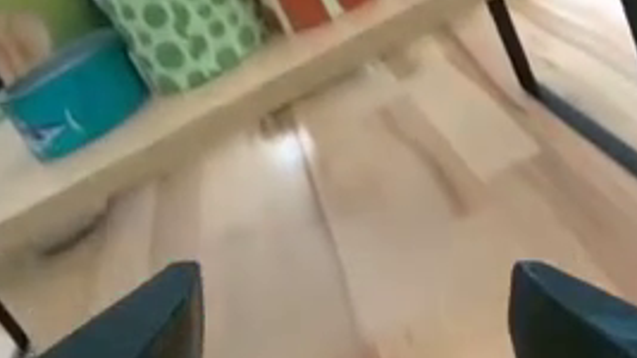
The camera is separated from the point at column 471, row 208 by 43.4 cm.
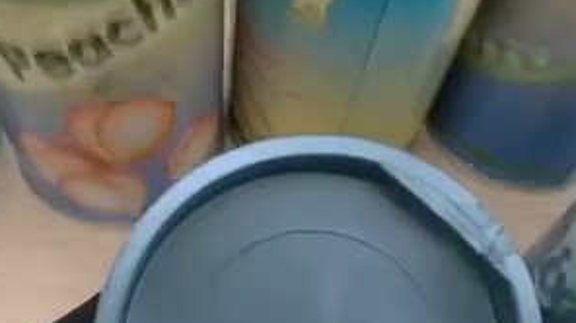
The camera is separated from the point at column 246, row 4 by 15.9 cm.
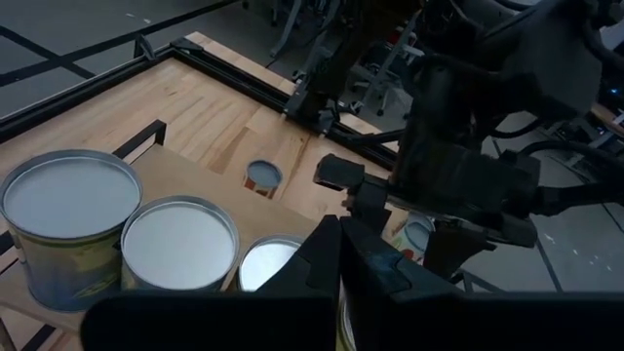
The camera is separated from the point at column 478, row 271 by 212.5 cm.
